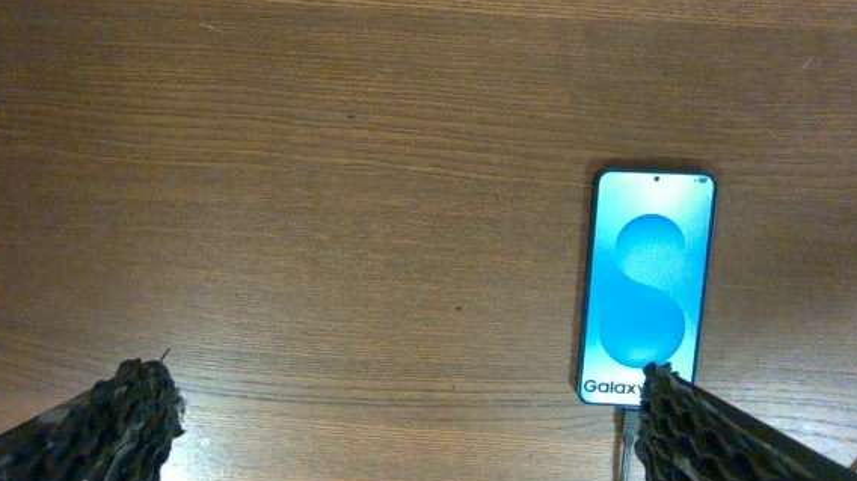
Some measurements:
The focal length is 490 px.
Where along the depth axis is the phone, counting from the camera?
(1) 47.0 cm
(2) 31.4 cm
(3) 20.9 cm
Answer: 2
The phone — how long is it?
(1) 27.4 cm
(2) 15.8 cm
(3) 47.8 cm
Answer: 2
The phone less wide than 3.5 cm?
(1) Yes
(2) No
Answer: 2
